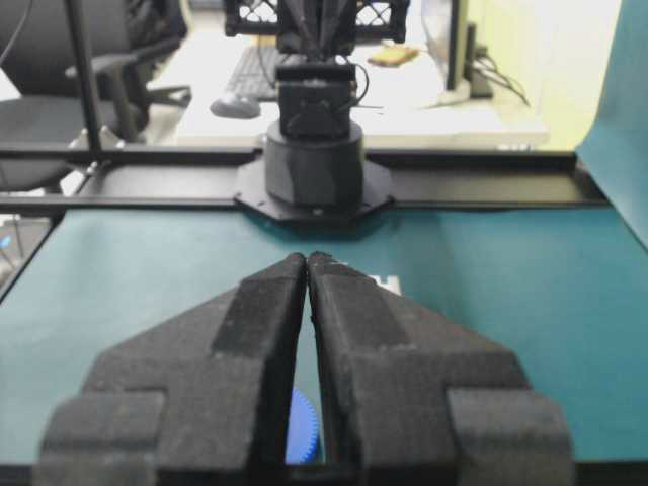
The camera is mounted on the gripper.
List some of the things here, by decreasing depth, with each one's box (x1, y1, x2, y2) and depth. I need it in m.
black office chair: [0, 0, 190, 191]; 1.745 m
black keyboard: [226, 46, 304, 101]; 1.257 m
computer monitor: [421, 0, 468, 91]; 1.155 m
computer mouse: [211, 92, 260, 119]; 1.074 m

